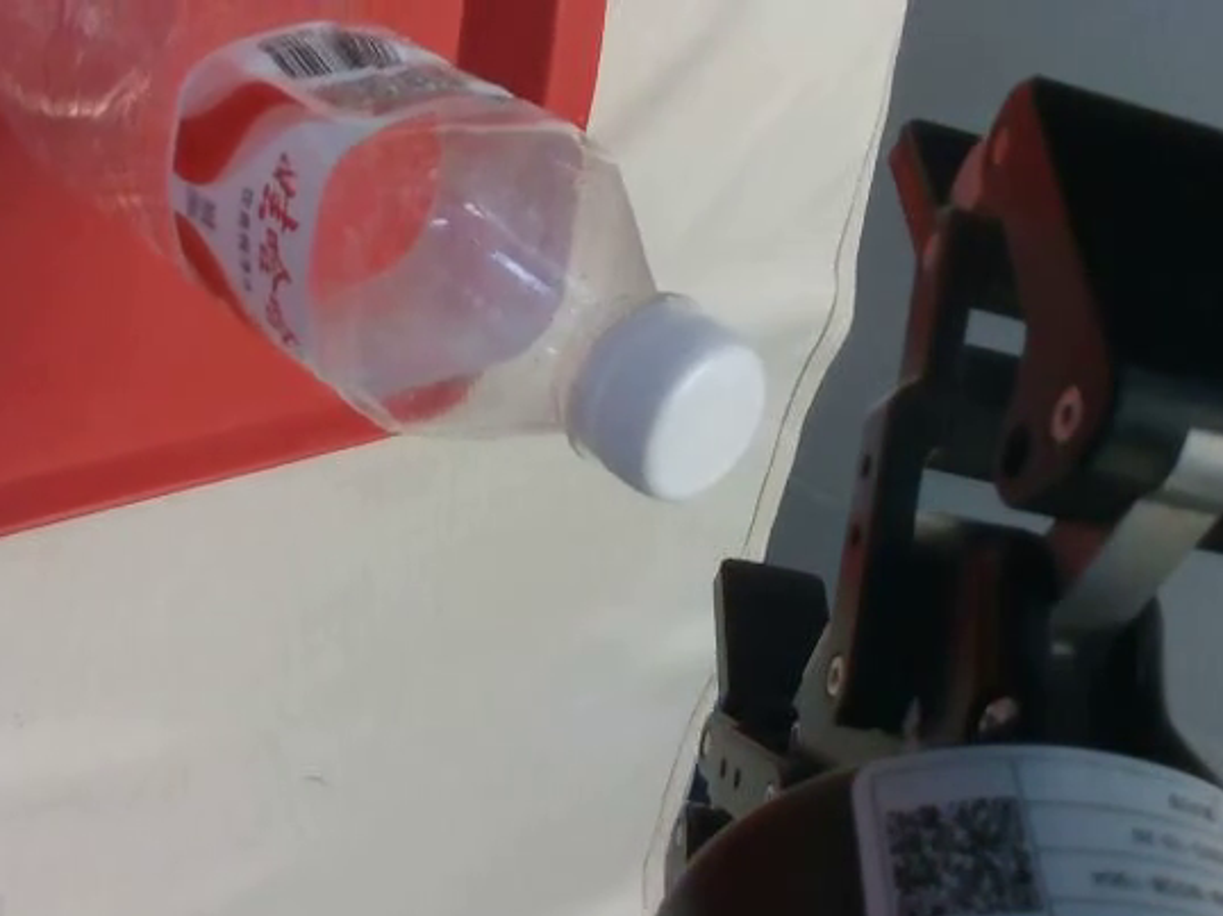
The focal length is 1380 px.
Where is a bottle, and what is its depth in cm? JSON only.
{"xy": [428, 237], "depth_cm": 24.7}
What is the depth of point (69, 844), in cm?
50.8
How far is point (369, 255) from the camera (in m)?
0.250
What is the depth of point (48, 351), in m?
0.400
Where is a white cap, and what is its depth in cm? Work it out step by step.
Position in the image: (669, 385)
Edges: (614, 472), (722, 328)
Size in the image = √((722 − 614)² + (472 − 328)²) = 180 px
Real size ≈ 3.1 cm
Depth = focal length × real size / size in the image = 1380 × 3.1 / 180 = 23.8 cm
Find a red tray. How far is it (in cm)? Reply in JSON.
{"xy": [110, 387], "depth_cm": 42.0}
